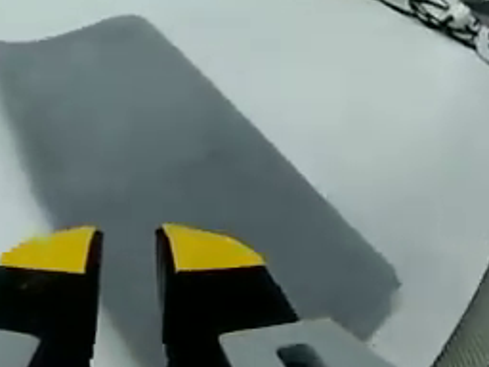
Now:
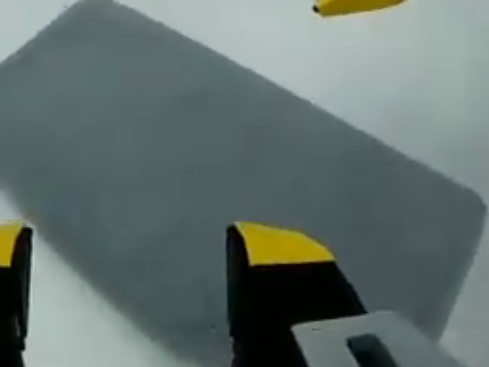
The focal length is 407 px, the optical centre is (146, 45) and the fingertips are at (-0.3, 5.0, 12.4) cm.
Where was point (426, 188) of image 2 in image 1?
[347, 247]
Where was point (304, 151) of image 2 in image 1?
[254, 182]
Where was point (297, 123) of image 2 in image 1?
[255, 159]
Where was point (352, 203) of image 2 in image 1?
[278, 234]
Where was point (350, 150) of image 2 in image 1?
[291, 193]
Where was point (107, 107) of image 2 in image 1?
[113, 98]
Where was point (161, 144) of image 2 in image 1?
[143, 139]
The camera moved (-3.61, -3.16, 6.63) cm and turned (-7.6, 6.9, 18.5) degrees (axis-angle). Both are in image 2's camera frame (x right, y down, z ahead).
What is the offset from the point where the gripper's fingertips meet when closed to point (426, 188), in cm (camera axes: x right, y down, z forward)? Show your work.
Same point in image 1: (347, 247)
Lens distortion: too large to triangulate
Estimated depth ≈ 21.5 cm
Right of the camera ≈ 19.1 cm
Down from the camera ≈ 9.7 cm
From the fingertips = (right, down, depth) − fingertips = (19.1, 9.7, 21.5) − (-0.3, 5.0, 12.4) = (19.4, 4.7, 9.1) cm
If I closed now, would that point be between the fingertips? no
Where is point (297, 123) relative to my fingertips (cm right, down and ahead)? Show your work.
Same point in image 1: (255, 159)
Lens distortion: significant, but it mostly cancels in the depth
Without the rotation = (255, 159) rotated by (7.6, -6.9, -18.5) degrees = (223, 71)
Parallax in x = 223 − 297 = -74 px
Pixels from centre = 223 − 146 = 77 px
Depth = (focal length × move right − pixels from centre × move ahead) ÷ parallax = (407 × (-3.61) − 77 × 6.63) ÷ (-74) = (-1469.27 − 510.51) ÷ (-74) = -1979.78 ÷ (-74) = 26.8 cm
Right of the camera ≈ 10.6 cm
Down from the camera ≈ 5.4 cm
From the fingertips = (right, down, depth) − fingertips = (10.6, 5.4, 26.8) − (-0.3, 5.0, 12.4) = (10.9, 0.4, 14.4) cm
If I closed now, would that point be between the fingertips? no
